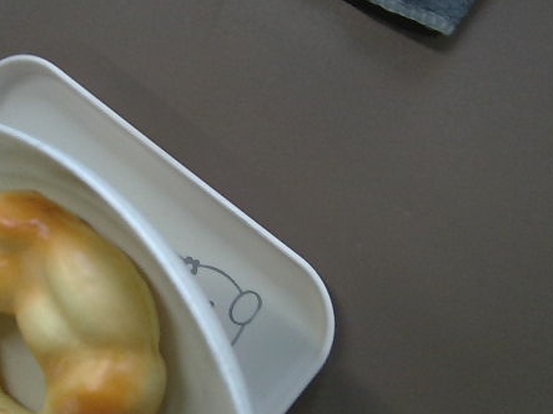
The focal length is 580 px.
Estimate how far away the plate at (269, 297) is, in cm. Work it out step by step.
True size ≈ 22.5 cm
Opposite edges: (14, 56), (311, 378)
Apparent size = √((311 - 14)² + (378 - 56)²) = 438 px
Distance from the camera = focal length × true size / apparent size = 580 × 22.5 / 438 = 29.8 cm
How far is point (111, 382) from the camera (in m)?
0.159
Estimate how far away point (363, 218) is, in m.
0.264
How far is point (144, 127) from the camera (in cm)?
29.3
